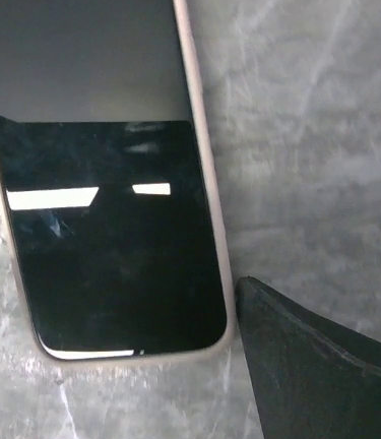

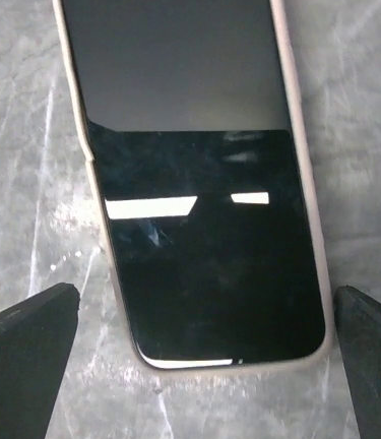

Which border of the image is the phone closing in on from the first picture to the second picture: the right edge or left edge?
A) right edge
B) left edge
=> A) right edge
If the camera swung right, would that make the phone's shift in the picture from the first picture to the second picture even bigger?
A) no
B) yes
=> A) no
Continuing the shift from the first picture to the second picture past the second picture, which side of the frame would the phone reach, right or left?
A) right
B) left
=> A) right
